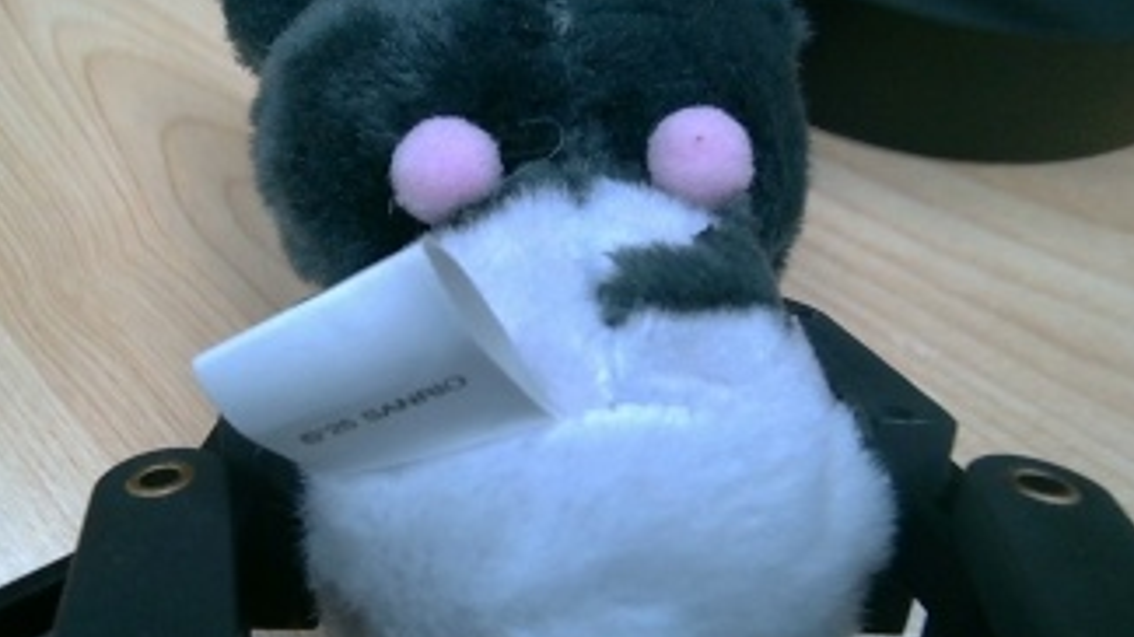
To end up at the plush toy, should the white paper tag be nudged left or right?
right

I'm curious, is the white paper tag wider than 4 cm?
no

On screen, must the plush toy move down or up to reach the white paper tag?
up

